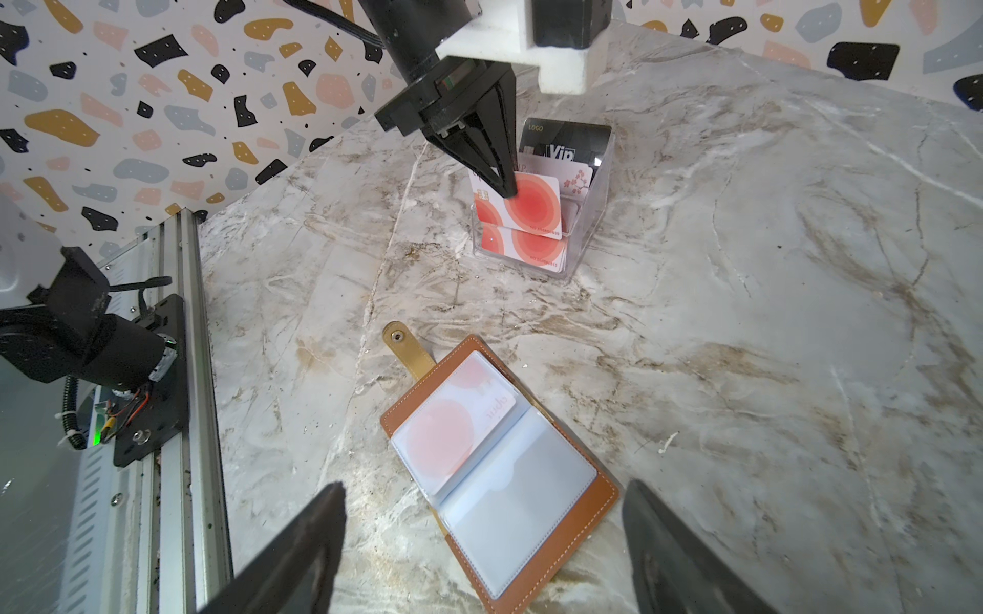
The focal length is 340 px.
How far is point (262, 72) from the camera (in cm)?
53.5
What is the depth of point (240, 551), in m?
0.264
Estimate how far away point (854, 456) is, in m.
0.201
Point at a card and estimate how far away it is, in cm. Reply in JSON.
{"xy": [527, 212], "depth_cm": 29.9}
